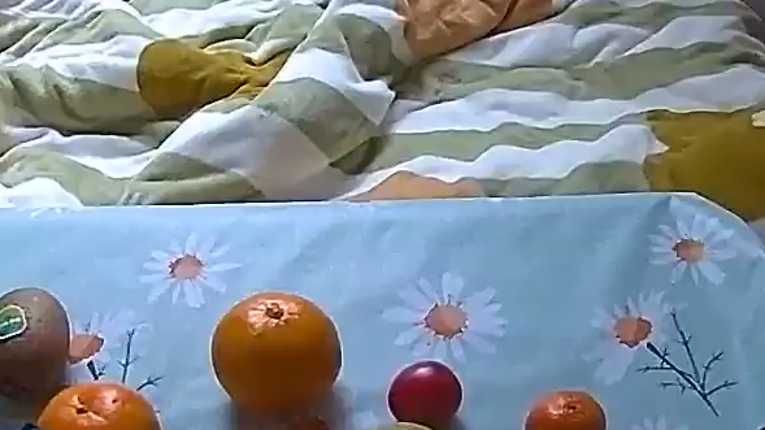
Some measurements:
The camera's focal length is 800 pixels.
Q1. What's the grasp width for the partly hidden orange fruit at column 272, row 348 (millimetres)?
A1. Around 58 millimetres across.

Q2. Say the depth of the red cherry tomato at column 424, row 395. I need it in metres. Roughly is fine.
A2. I'd say 0.35 metres.

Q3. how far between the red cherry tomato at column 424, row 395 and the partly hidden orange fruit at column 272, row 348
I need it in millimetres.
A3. They're about 71 millimetres apart.

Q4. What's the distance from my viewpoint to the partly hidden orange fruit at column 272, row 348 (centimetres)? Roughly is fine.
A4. 34 centimetres from the camera.

